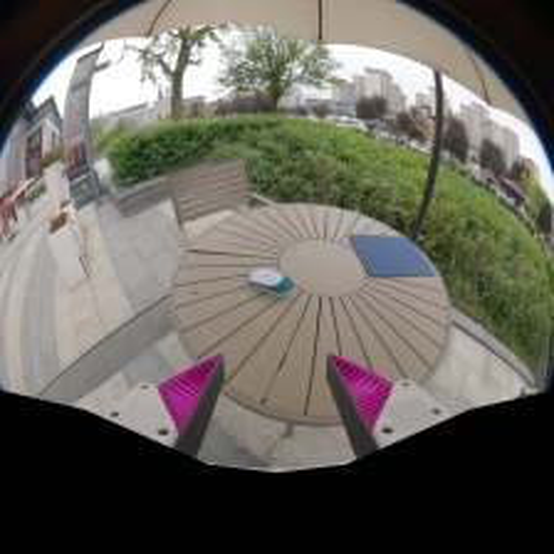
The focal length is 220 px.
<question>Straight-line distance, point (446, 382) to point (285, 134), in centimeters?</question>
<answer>320.6 centimeters.</answer>
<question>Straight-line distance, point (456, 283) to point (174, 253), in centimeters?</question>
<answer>250.1 centimeters.</answer>
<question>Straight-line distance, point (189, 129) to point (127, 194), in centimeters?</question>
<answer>140.4 centimeters.</answer>
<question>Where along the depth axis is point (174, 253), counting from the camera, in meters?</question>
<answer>1.789 meters.</answer>
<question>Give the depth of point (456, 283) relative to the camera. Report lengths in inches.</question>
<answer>53.5 inches.</answer>
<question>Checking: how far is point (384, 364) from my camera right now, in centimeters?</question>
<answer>35.2 centimeters.</answer>
